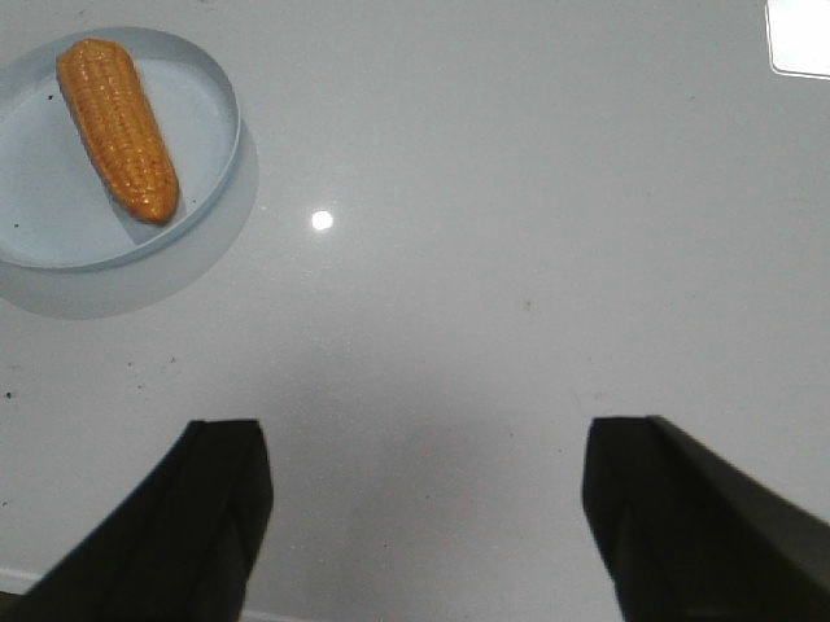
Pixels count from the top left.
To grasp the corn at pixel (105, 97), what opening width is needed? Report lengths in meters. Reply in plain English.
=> Side to side, the width of the corn at pixel (105, 97) is about 0.042 m.
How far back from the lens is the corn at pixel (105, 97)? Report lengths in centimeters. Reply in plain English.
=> The depth of the corn at pixel (105, 97) is 38.3 cm.
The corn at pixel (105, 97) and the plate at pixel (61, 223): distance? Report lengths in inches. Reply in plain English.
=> Measured in 3D, the distance from the corn at pixel (105, 97) to the plate at pixel (61, 223) is 3.2 in.
